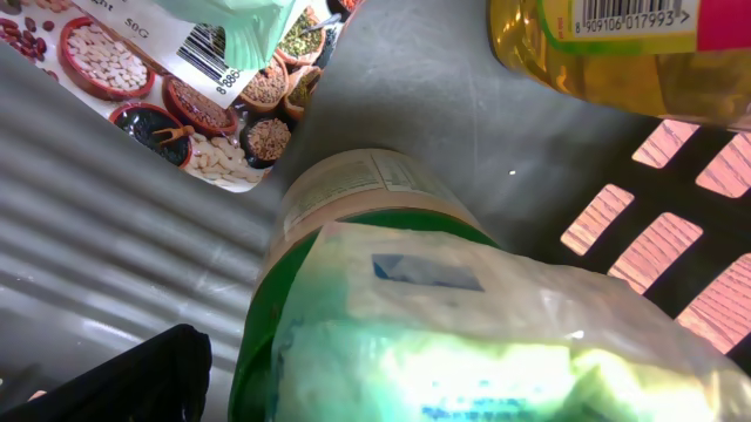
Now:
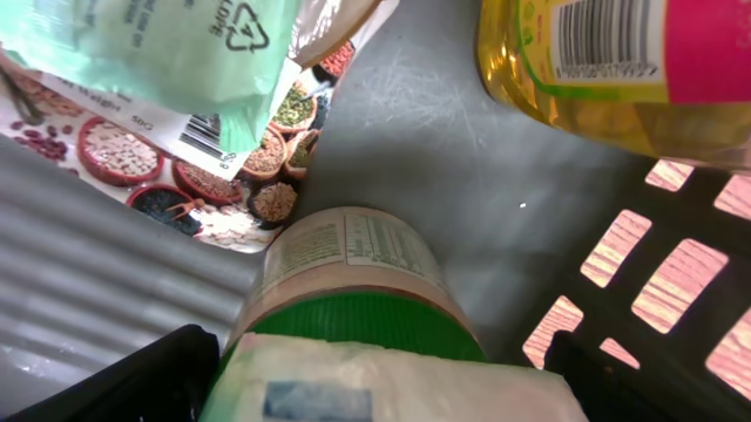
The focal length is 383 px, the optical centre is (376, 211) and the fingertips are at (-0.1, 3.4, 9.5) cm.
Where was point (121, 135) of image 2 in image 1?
[109, 43]
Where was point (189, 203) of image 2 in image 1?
[178, 129]
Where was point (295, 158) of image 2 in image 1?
[295, 95]
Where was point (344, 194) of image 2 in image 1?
[337, 143]
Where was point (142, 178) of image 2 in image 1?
[129, 94]
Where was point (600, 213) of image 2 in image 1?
[583, 188]
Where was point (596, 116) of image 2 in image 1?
[608, 77]
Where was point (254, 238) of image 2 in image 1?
[242, 176]
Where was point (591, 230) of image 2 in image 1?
[574, 203]
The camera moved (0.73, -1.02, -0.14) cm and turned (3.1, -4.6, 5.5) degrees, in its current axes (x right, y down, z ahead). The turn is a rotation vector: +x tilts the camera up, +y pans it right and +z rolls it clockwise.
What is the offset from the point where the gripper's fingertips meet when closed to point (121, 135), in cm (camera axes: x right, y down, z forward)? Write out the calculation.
Same point in image 1: (109, 43)
Lens distortion: small
Without the rotation = (109, 43) rotated by (-3.1, 4.6, -5.5) degrees = (144, 98)
Parallax in y = 98 − 135 = -37 px
Pixels from centre = 98 − 211 = -113 px
Depth = (focal length × move down − pixels from centre × move ahead) / parallax = (383 × (-1.02) − (-113) × (-0.14)) / (-37) = (-390.66 − 15.82) / (-37) = -406.48 / (-37) = 11.0 cm
Right of the camera = (x − centre x) × depth / focal length = (121 − 376) × 11.0 / 383 = -7.3 cm
Down from the camera = (y − centre y) × depth / focal length = (135 − 211) × 11.0 / 383 = -2.2 cm
From the fingertips = (right, down, depth) − fingertips = (-7.3, -2.2, 11.0) − (-0.1, 3.4, 9.5) = (-7.2, -5.6, 1.5) cm
Between the fingers? no
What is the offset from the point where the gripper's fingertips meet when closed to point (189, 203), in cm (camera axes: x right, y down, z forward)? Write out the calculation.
Same point in image 1: (178, 129)
Lens distortion: small
Without the rotation = (178, 129) rotated by (-3.1, 4.6, -5.5) degrees = (211, 170)
Parallax in y = 170 − 203 = -33 px
Pixels from centre = 170 − 211 = -41 px
Depth = (focal length × move down − pixels from centre × move ahead) / parallax = (383 × (-1.02) − (-41) × (-0.14)) / (-33) = (-390.66 − 5.74) / (-33) = -396.4 / (-33) = 12.0 cm
Right of the camera = (x − centre x) × depth / focal length = (189 − 376) × 12.0 / 383 = -5.9 cm
Down from the camera = (y − centre y) × depth / focal length = (203 − 211) × 12.0 / 383 = -0.3 cm
From the fingertips = (right, down, depth) − fingertips = (-5.9, -0.3, 12.0) − (-0.1, 3.4, 9.5) = (-5.8, -3.7, 2.5) cm
Between the fingers? no
